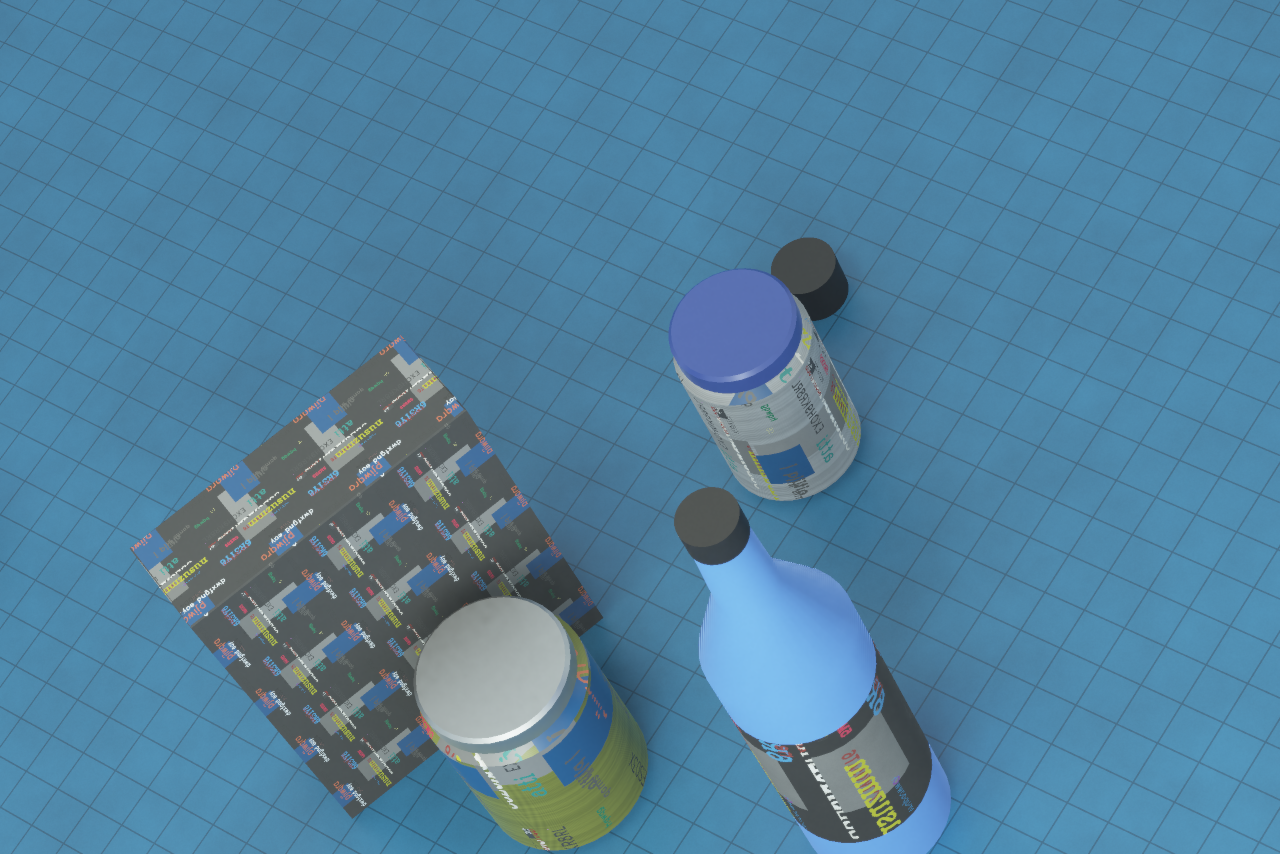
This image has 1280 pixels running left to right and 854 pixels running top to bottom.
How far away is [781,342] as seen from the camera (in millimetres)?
2004

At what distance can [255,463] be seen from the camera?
1946 mm

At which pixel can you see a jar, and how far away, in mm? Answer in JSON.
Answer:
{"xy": [764, 384], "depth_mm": 2013}

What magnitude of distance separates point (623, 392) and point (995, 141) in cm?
24.5

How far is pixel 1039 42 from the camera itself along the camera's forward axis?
2.207 metres

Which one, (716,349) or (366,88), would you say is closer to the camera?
(716,349)

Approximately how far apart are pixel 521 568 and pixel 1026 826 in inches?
11.29

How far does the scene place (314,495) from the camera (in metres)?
1.926

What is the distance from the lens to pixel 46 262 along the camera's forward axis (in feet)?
7.686

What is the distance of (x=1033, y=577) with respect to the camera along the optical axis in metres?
2.038

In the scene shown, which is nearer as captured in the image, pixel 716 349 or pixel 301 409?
pixel 716 349

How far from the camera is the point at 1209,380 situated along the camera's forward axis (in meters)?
2.066

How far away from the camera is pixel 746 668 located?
1817 millimetres

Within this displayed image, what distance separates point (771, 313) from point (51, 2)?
64.0 centimetres

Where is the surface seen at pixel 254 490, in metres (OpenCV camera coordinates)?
(-0.187, 0.031, 1.938)

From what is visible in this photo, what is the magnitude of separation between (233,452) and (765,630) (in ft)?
1.706

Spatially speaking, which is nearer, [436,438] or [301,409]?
[436,438]

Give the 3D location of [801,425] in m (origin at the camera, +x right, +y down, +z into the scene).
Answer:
(0.083, -0.001, 2.046)
